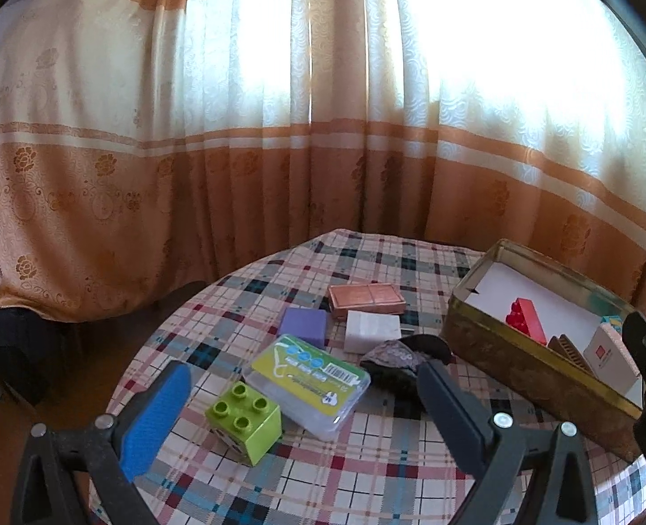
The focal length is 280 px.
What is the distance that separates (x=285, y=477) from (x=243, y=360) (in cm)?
10.3

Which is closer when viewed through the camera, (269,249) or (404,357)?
(404,357)

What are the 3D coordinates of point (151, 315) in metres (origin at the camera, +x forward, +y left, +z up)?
(1.077, 0.796, -0.235)

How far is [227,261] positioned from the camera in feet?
3.486

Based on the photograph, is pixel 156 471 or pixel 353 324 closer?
pixel 156 471

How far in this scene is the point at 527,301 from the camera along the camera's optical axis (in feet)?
0.716

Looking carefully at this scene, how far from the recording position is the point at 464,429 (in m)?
0.062

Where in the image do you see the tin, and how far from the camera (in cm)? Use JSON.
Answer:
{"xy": [531, 372], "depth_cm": 16.0}

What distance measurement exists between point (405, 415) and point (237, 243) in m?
0.868

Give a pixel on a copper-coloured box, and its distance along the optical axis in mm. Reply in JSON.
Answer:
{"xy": [367, 299], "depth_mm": 264}

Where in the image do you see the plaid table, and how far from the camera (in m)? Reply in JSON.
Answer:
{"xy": [356, 493], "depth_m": 0.116}

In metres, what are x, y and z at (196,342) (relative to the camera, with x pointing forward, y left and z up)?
(0.210, 0.108, -0.068)

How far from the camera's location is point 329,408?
14.7 centimetres

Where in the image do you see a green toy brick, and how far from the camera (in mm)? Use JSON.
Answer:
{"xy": [245, 415], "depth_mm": 126}

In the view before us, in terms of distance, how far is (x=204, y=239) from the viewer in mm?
1079

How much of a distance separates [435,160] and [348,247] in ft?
0.895

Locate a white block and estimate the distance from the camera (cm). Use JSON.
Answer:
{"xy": [372, 332], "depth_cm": 21.6}

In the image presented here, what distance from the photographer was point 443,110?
1.369 ft

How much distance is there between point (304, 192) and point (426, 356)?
0.585 meters

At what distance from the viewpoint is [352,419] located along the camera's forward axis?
165mm

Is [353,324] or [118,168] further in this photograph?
[118,168]

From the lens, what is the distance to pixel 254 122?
0.721 metres

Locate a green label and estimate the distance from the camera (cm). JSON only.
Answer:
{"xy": [307, 384], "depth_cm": 16.4}
